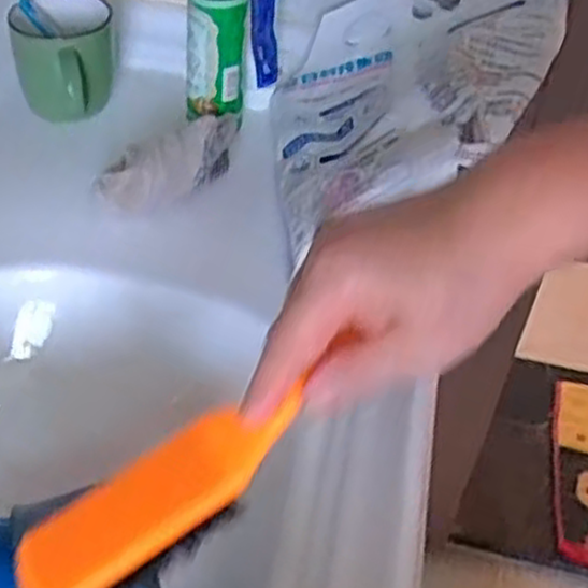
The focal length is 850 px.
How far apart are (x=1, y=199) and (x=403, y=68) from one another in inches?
13.87

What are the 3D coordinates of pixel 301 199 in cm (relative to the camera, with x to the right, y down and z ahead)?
(0.5, -6.9, 61.2)

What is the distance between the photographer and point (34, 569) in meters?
0.34

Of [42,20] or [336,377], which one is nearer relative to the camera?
[336,377]

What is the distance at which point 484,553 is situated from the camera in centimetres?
134.6

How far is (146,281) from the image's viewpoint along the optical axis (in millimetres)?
602

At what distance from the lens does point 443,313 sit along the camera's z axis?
31.5 centimetres

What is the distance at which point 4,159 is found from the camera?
0.71m

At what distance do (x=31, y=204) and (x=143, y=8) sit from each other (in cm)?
23.8

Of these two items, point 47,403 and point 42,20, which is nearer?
point 47,403

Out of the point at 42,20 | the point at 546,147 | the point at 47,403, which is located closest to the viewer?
the point at 546,147

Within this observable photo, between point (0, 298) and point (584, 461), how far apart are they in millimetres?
1118

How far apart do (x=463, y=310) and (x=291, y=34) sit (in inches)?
20.85

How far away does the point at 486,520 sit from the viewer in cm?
134.1

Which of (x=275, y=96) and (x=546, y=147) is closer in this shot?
(x=546, y=147)

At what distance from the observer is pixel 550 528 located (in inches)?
53.00

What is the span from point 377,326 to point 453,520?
1.10 metres

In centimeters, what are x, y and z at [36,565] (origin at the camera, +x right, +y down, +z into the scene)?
(-10.2, 10.7, 33.7)

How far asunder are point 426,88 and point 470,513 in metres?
0.91

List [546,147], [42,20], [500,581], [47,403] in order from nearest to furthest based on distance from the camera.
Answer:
[546,147] < [47,403] < [42,20] < [500,581]

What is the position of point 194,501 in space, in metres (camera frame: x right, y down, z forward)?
(-0.040, 0.081, 0.342)

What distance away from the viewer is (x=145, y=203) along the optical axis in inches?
23.78

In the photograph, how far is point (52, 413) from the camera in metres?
0.59
